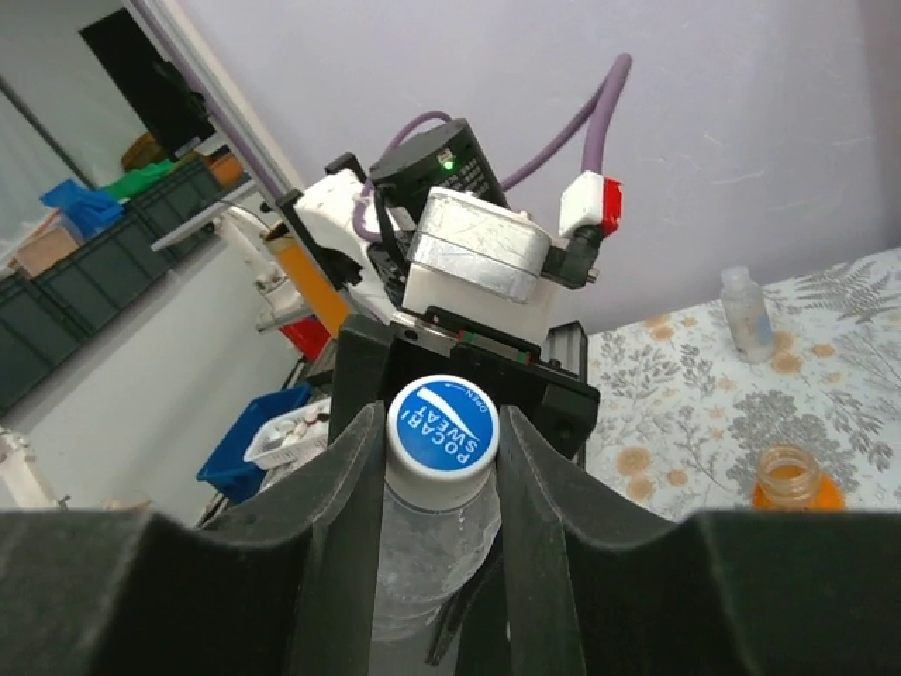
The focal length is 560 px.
If something were placed exactly halfway between the white cap near <442, 416> and the slim orange bottle near <793, 485>, would it appear to the left of the white cap near <442, 416>? Answer in JSON.
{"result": "no"}
If you ran a tape measure from the lens to each object, which of the white cap near <442, 416> or the slim orange bottle near <793, 485> would give the larger reading? Answer in JSON.
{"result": "the slim orange bottle"}
Is it wrong to say the slim orange bottle near <793, 485> isn't to the left of the white cap near <442, 416>? Answer in JSON.
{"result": "no"}
Rebuilding this photo as paper cutout layers, should the white cap near <442, 416> be placed behind the slim orange bottle near <793, 485>? Answer in JSON.
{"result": "no"}
